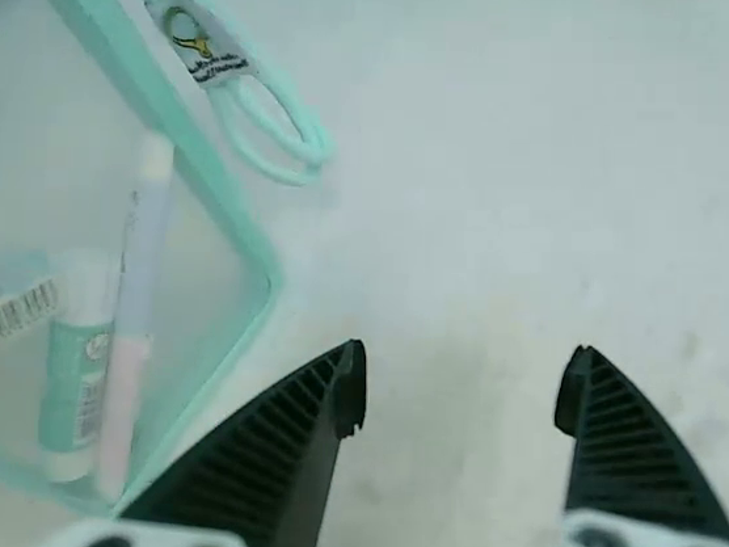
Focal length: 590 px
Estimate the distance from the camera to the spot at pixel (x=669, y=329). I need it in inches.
8.3 inches

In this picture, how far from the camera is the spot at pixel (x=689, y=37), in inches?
11.4 inches

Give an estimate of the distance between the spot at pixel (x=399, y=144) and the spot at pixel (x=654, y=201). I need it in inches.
4.9 inches

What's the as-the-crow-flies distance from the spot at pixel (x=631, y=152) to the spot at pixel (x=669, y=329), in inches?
3.5 inches

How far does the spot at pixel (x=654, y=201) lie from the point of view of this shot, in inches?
9.6 inches

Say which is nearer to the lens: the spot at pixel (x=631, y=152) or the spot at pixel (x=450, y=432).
The spot at pixel (x=450, y=432)

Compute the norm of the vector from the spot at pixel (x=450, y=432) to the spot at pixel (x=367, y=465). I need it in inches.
1.3 inches

